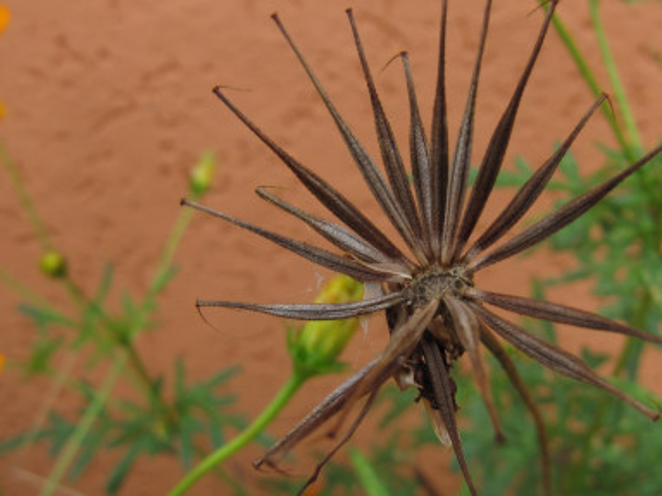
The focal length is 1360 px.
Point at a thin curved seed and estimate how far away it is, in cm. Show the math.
Location: (359, 155)
Edge pixels: (273, 14), (424, 262)
Apparent size = sqrt((424 - 273)^2 + (262 - 14)^2) = 290 px
True size: about 2.2 cm
Depth = focal length * true size / apparent size = 1360 * 2.2 / 290 = 10.3 cm
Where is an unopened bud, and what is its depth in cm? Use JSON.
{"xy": [328, 331], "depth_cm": 12.0}
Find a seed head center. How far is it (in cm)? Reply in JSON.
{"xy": [438, 285], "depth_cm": 9.8}
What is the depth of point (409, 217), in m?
0.101
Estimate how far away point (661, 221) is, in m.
0.156
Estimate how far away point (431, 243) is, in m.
0.100
